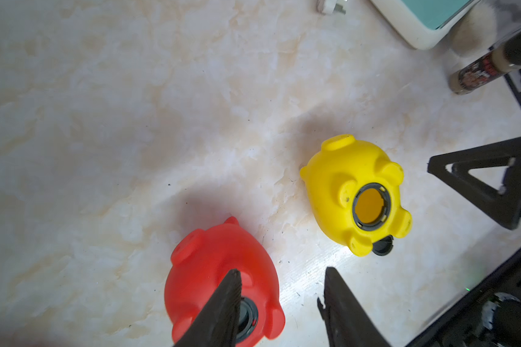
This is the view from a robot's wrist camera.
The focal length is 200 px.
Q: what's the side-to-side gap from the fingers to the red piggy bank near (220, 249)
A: The lateral shift required before the jaws line up with the red piggy bank near (220, 249) is 5.5 centimeters left.
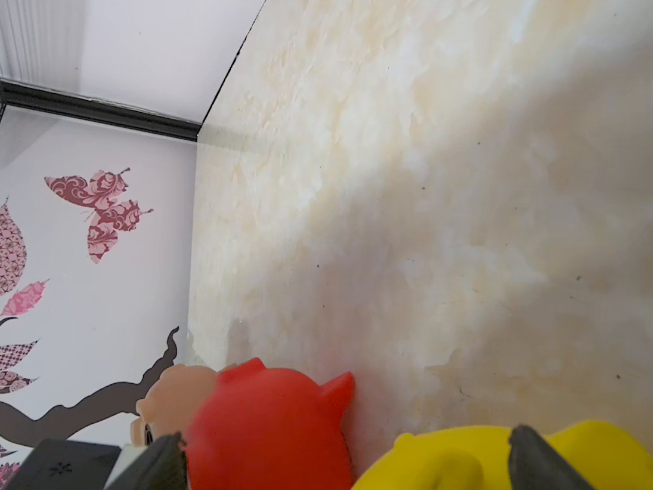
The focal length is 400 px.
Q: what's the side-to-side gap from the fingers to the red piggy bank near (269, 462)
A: The lateral shift required before the jaws line up with the red piggy bank near (269, 462) is 4.2 centimeters left.
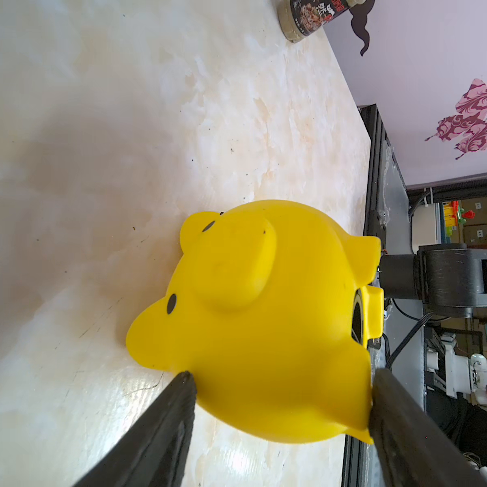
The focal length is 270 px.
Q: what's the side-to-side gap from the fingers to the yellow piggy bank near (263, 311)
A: The lateral shift required before the jaws line up with the yellow piggy bank near (263, 311) is 0.5 centimeters left.
